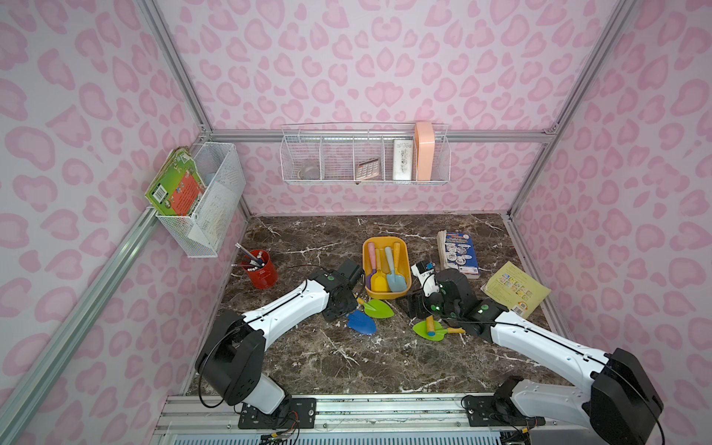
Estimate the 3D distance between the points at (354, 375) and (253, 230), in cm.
72.6
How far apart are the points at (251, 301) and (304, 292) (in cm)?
49.8
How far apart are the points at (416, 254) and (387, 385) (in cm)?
48.5
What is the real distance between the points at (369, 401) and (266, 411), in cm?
29.6
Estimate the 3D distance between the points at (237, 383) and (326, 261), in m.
0.665
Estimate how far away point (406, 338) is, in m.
0.884
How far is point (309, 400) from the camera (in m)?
0.767
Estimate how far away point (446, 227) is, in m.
1.191
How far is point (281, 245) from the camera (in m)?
1.135
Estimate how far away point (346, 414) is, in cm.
76.3
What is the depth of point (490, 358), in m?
0.842
